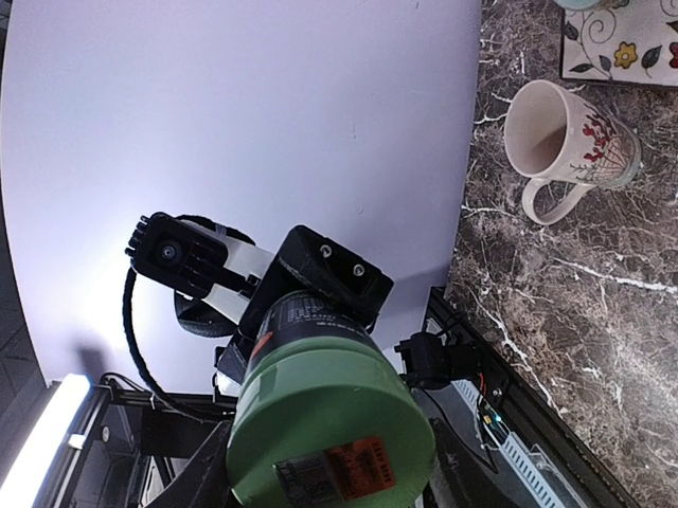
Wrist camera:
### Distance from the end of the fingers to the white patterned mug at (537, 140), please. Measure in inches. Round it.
14

